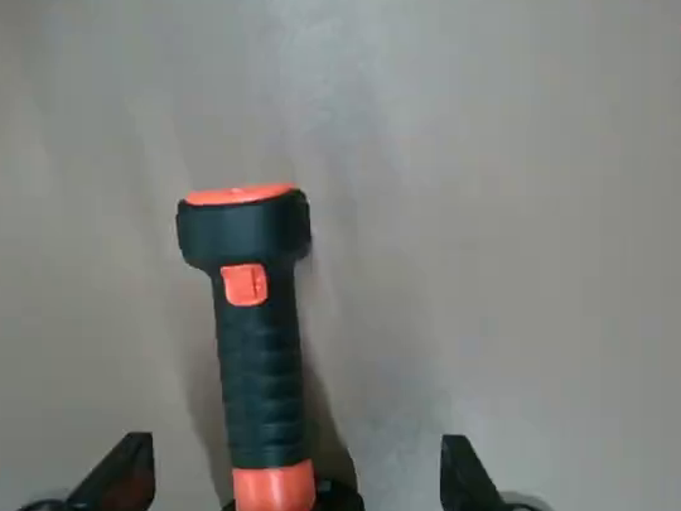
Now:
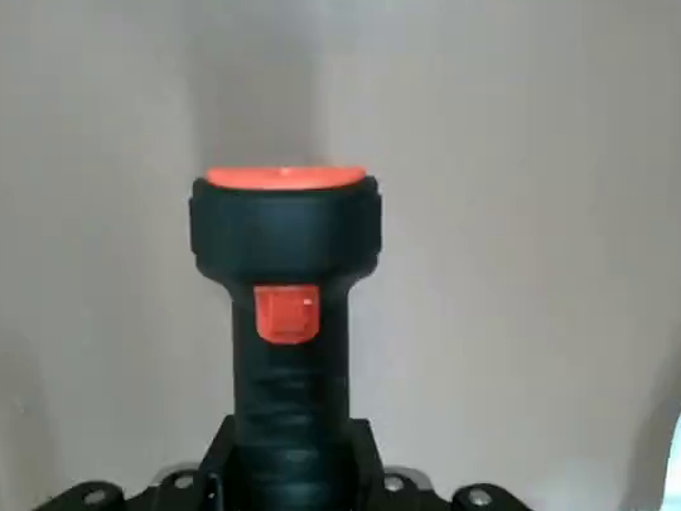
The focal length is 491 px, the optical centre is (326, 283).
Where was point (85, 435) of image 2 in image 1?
out of view
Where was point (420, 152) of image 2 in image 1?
[600, 489]
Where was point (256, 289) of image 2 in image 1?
moved
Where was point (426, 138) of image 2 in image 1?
[604, 474]
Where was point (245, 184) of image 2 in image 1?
moved
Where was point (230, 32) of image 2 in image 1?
[377, 422]
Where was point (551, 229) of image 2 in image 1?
out of view
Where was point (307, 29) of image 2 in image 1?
[456, 402]
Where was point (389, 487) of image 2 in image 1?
on the gripper
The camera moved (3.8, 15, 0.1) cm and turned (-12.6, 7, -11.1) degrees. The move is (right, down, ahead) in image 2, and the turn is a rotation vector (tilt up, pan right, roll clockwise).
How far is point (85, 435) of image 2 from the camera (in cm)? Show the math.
In image 1: out of view, so can't triangulate
Estimated depth ≈ 35.7 cm
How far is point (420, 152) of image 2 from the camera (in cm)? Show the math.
In image 1: (600, 489)
Lens distortion: small
Without the rotation = (600, 489) rotated by (12.6, -7, 11.1) degrees = (482, 401)
Parallax in y = 401 - 152 = 249 px
Pixels from centre = 401 - 283 = 118 px
Depth = (focal length · move down - pixels from centre · move ahead) / parallax = (491 · 15 - 118 · 0.1) / 249 = (7365 - 11.8) / 249 = 7353.2 / 249 = 29.5 cm
